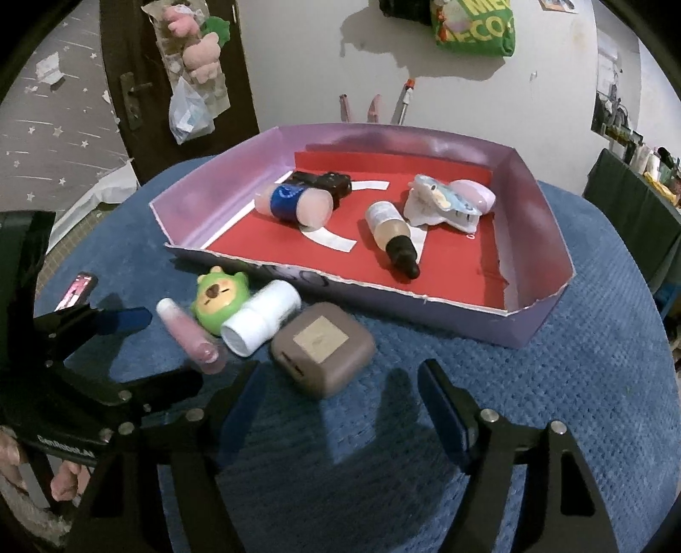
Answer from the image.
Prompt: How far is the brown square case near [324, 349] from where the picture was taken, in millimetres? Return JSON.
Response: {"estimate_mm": 134}

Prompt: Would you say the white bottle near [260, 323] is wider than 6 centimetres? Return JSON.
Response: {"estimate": false}

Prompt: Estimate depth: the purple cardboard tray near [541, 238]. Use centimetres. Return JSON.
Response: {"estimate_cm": 13.1}

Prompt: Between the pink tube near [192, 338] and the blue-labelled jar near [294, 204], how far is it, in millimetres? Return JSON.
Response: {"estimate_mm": 140}

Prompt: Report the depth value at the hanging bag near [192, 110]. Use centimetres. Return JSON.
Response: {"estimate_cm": 71.7}

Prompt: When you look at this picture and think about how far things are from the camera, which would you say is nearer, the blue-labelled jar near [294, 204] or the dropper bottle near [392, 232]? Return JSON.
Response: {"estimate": "dropper bottle"}

